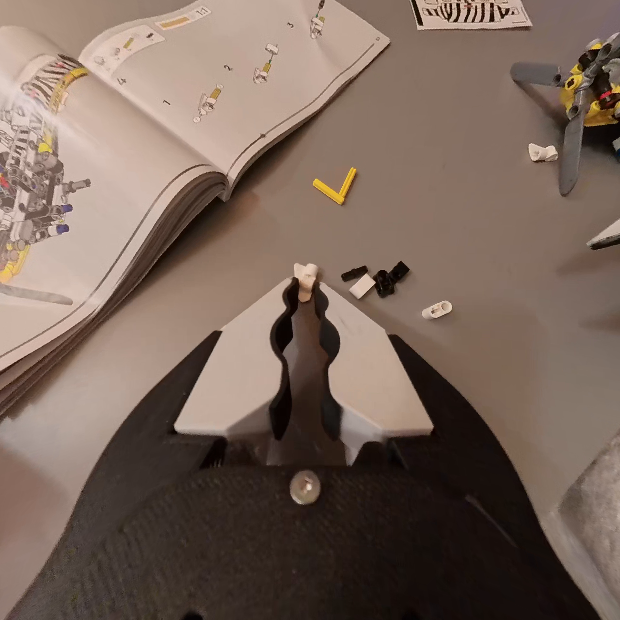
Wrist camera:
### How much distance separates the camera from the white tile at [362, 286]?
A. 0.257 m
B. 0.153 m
B

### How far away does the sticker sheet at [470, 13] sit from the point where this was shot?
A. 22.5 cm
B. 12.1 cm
A

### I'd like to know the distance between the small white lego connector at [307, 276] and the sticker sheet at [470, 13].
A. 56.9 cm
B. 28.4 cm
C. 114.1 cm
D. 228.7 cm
B

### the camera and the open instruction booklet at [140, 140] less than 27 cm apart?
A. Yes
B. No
A

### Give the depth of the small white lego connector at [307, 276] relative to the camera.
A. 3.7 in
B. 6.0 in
B

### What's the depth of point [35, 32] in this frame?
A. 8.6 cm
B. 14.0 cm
B

